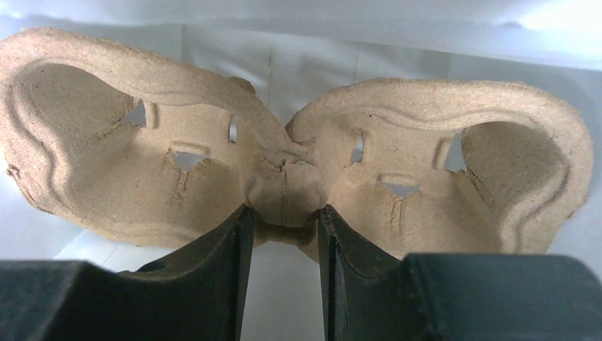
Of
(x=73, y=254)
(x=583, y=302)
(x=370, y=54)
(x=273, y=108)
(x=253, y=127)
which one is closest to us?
(x=583, y=302)

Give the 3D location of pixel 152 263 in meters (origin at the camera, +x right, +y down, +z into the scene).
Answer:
(-0.037, 0.022, 0.076)

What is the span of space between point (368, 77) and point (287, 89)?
6.5 cm

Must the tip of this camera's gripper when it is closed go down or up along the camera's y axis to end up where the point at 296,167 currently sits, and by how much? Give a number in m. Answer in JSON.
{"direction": "up", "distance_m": 0.020}

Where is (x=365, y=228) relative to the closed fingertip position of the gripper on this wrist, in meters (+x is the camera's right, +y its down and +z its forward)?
(0.040, 0.010, 0.006)

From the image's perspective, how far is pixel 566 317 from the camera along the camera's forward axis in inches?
1.19

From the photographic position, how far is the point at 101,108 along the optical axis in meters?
0.137

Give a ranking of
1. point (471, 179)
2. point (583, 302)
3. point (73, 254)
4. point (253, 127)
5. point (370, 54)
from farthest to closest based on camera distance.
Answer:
point (73, 254) → point (370, 54) → point (471, 179) → point (253, 127) → point (583, 302)

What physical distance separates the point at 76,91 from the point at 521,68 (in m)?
0.283

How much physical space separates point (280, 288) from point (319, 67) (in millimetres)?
236

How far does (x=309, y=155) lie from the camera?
0.126m

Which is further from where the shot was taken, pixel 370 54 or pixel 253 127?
pixel 370 54

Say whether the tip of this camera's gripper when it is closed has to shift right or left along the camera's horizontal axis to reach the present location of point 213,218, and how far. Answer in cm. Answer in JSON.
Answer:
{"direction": "left", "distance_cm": 3.9}

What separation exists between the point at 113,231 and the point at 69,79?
0.070 m

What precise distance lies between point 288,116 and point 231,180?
104mm

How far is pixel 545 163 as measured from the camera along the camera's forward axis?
4.46 inches

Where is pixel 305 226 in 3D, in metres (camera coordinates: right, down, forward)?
(0.002, 0.025, 0.142)

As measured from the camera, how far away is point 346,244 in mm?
92

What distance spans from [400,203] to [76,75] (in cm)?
15.8

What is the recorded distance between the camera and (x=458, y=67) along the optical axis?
0.233 m

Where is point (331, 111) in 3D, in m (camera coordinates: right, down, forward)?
(0.012, -0.024, 0.119)

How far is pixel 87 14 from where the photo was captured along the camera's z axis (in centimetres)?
23.0

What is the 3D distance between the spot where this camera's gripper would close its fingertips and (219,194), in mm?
42

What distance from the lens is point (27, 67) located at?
10.8 cm

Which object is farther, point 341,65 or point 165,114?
point 341,65

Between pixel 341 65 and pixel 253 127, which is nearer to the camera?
pixel 253 127

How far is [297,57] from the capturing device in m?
0.238
